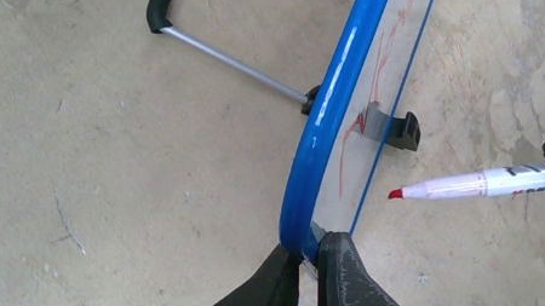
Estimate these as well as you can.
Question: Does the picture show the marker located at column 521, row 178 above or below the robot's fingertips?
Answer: Above.

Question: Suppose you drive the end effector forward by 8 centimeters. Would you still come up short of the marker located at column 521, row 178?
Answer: No.

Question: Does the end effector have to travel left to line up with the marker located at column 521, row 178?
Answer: No.

